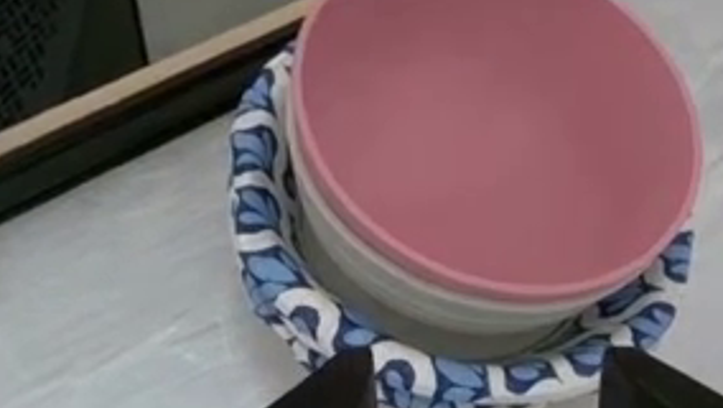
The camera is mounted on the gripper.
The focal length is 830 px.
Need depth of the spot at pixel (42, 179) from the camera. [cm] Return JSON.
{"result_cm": 36.3}
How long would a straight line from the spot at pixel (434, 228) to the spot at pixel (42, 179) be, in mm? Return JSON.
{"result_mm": 179}
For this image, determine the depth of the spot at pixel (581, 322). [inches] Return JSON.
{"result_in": 12.6}
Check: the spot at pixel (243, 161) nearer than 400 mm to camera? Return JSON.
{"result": true}
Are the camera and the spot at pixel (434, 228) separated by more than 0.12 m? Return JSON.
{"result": true}
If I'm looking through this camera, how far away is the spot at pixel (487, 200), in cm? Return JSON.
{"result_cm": 30.3}
